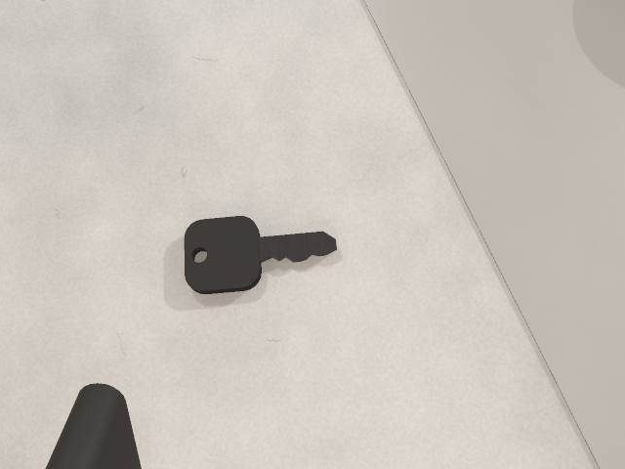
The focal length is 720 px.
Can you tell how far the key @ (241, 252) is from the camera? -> About 7.1 in.
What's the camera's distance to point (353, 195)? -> About 7.3 in.
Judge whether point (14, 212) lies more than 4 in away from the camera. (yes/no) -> Yes.
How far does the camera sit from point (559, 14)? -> About 7.8 in.
